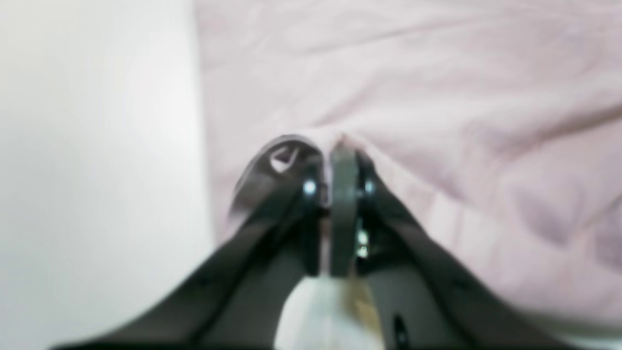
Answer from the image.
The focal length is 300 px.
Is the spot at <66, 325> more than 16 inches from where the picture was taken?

No.

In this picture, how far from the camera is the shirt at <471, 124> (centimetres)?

19.1 centimetres.

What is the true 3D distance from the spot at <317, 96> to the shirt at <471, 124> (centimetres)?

10.4 centimetres.

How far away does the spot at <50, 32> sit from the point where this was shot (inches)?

9.7 inches.

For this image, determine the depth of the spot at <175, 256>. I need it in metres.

0.202 metres.

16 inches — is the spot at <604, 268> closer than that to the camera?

Yes.

